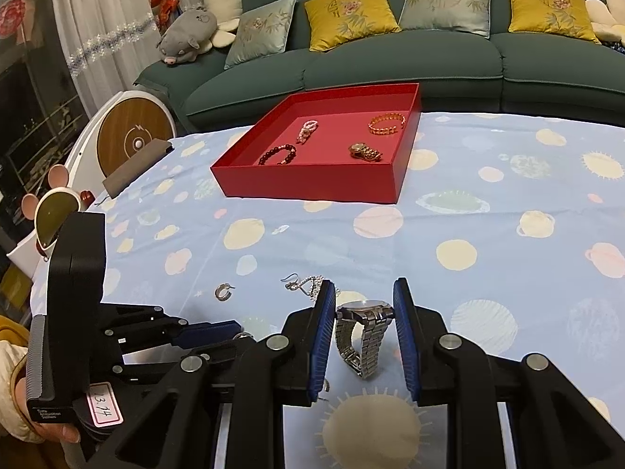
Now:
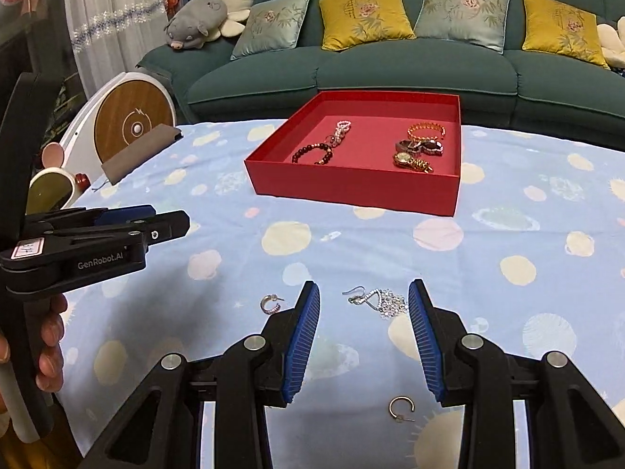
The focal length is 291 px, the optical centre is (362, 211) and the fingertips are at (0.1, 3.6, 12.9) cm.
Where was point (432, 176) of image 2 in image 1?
[378, 165]
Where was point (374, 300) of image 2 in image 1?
[307, 286]
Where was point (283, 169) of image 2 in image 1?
[248, 172]
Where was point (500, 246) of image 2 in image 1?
[441, 230]
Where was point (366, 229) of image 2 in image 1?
[312, 221]
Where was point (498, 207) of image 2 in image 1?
[447, 191]
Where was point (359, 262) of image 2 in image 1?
[300, 252]
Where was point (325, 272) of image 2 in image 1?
[270, 262]
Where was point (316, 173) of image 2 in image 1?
[276, 173]
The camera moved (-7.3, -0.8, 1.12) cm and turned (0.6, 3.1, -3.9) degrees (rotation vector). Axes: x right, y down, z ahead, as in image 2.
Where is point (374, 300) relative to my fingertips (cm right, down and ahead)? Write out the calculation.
Same point in image 1: (307, 286)
Lens distortion: small
With the camera's turn undone = (307, 286) rotated by (-0.6, -3.1, 3.9) degrees = (285, 286)
Parallax in x = 285 - 374 = -89 px
Pixels from centre = 285 - 362 = -77 px
Depth = (focal length · move right - pixels from centre · move ahead) / parallax = (291 · (-7.3) - (-77) · 1.12) / (-89) = (-2124.3 - (-86.24)) / (-89) = -2038.06 / (-89) = 22.9 cm
Right of the camera ≈ 0.9 cm
Down from the camera ≈ 7.2 cm
From the fingertips = (right, down, depth) - fingertips = (0.9, 7.2, 22.9) - (0.1, 3.6, 12.9) = (0.8, 3.6, 10.0) cm
Between the fingers? no
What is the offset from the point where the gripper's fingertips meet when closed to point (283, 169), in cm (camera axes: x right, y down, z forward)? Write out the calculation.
Same point in image 1: (248, 172)
Lens distortion: too large to triangulate
Depth by eye ≈ 30.5 cm
Right of the camera ≈ -8.5 cm
Down from the camera ≈ -4.5 cm
From the fingertips = (right, down, depth) - fingertips = (-8.5, -4.5, 30.5) - (0.1, 3.6, 12.9) = (-8.6, -8.1, 17.6) cm
Between the fingers? no
